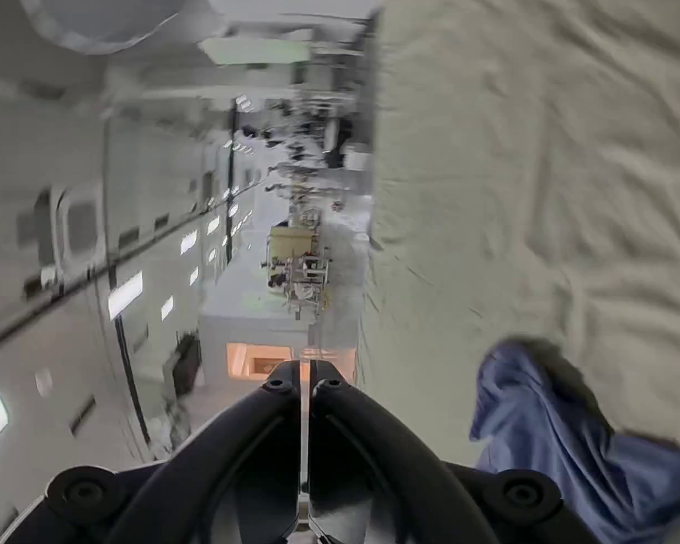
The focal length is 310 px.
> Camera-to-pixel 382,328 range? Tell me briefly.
Roughly 97.3 centimetres from the viewpoint.
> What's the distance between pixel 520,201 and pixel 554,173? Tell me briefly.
Close to 6.8 centimetres.
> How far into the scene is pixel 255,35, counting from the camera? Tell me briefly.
332.6 centimetres from the camera.
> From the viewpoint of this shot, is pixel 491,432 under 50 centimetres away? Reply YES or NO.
YES
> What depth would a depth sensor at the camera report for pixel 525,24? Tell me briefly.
26.8 centimetres.
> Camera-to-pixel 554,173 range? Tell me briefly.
28.7 centimetres or so.
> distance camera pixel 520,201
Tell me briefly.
Roughly 35.2 centimetres from the viewpoint.
